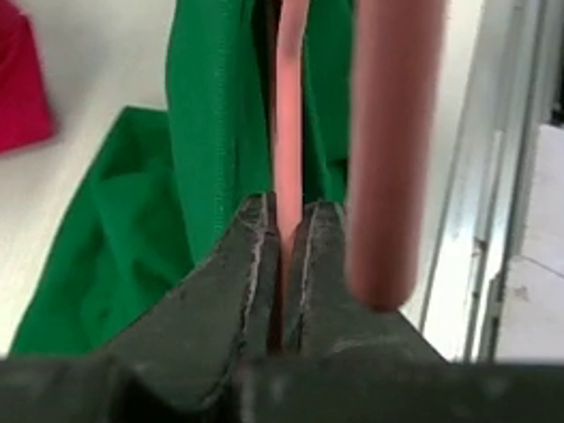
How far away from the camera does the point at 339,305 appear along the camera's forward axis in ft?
0.318

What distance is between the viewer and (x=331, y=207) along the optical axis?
0.142m

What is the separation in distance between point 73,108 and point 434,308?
9.15 inches

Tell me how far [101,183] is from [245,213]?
31.8 centimetres

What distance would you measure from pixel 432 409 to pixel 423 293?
44.9 cm

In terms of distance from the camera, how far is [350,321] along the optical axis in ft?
0.303

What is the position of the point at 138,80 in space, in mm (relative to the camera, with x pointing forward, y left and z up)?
(494, 84, 77)

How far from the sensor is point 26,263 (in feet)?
1.478

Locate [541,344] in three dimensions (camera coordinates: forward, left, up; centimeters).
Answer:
(47.1, -14.5, -7.4)

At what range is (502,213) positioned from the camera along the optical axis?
49.8 cm

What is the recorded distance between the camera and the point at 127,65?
0.496 m

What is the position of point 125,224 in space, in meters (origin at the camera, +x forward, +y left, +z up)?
(0.428, 0.078, -0.006)

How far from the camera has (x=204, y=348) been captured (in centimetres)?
8.5

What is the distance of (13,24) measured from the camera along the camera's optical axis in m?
0.475

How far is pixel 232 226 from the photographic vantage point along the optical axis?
0.417ft

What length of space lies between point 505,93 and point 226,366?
1.570ft

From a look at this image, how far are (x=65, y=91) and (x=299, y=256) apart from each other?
39.8 cm

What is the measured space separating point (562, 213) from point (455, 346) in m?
0.108
